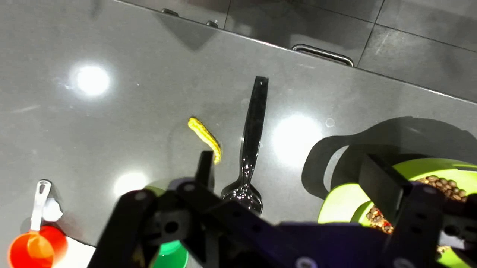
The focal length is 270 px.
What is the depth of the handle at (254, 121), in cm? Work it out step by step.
Physical size ≈ 15.0 cm
Endpoints: (243, 184), (262, 77)
Size in pixels = √((262 − 243)² + (184 − 77)²) = 109 px
Depth = focal length × physical size / size in pixels = 270 × 15.0 / 109 = 37.2 cm
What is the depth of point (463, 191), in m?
0.34
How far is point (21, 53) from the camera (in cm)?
35.8
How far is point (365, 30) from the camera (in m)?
1.14
